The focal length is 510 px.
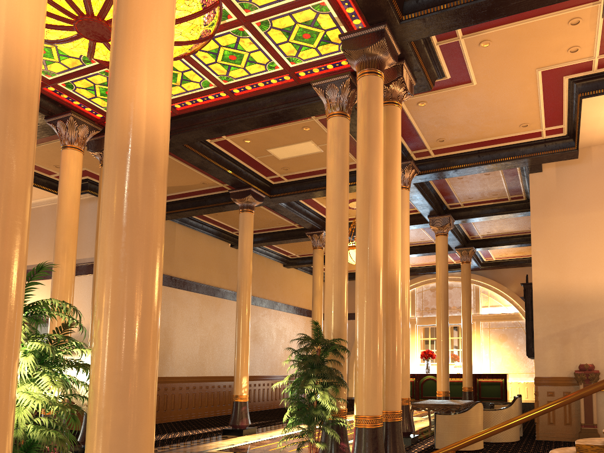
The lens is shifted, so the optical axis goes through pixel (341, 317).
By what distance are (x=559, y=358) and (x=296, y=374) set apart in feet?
22.5

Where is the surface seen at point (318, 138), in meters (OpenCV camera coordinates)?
(-0.53, -3.66, 10.47)

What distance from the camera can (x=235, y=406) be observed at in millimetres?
12009

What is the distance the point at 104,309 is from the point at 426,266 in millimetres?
20980

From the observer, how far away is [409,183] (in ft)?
36.1

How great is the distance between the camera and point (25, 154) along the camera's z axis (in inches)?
86.5

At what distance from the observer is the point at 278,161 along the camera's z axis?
1164 centimetres

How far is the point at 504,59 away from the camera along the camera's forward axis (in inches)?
309

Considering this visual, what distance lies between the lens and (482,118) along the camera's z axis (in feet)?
31.7

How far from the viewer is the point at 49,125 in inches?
354

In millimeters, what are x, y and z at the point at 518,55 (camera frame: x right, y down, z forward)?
(2598, -3966, 7741)

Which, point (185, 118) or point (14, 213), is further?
point (185, 118)

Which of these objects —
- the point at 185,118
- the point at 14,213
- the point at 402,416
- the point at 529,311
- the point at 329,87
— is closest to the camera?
the point at 14,213

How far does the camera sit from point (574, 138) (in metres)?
10.2

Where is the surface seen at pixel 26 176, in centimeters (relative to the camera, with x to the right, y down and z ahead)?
(-137, -61, 220)

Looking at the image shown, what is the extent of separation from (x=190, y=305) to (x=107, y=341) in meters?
13.9

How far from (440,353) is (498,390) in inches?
239

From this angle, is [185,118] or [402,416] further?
[402,416]

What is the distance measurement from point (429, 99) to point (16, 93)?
7.96 meters

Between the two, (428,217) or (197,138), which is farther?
(428,217)

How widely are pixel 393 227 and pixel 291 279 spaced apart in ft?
50.2

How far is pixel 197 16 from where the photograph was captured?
21.0 feet

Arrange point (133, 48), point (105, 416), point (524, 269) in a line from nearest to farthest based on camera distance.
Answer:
point (105, 416), point (133, 48), point (524, 269)
